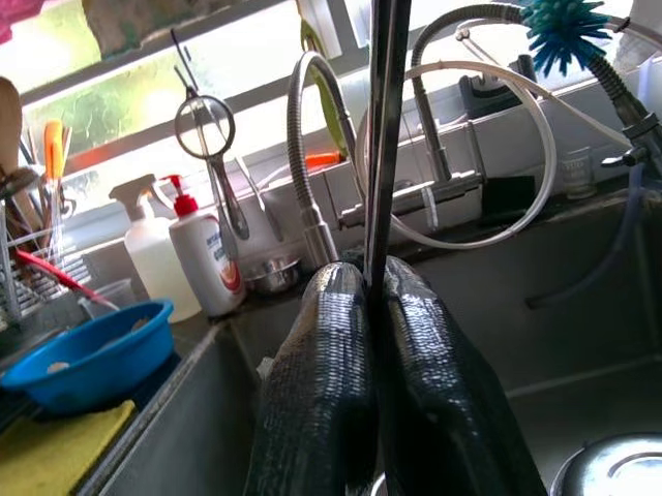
### distance from camera to the point at (x=560, y=373)?
0.533 m.

### Work out how far the point at (x=467, y=25) is from the camera's viewpoint.
0.435 m.

### From the camera's point of view, is the point at (x=132, y=400) more than 0.9 m away?
No.

### Tell me the distance from the camera to the point at (x=302, y=338).
0.065 m.

### Find the distance between the point at (x=614, y=194) and the camera.
0.482 m.

### How far is the point at (x=42, y=142) from where the picture was taken?
0.574 m.

### How far does the point at (x=622, y=183) lie from the point of view of this shot?
0.489 m.

